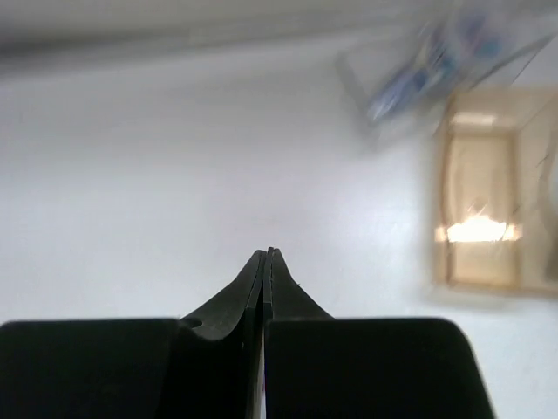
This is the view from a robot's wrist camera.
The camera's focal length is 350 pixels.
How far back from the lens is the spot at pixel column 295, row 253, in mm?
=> around 341 mm
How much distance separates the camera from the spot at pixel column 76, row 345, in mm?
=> around 32 mm
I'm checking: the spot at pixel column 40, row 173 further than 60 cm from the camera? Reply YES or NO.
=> NO
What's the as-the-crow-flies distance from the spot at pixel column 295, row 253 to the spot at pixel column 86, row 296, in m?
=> around 0.237 m
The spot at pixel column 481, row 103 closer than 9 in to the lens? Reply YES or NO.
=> NO
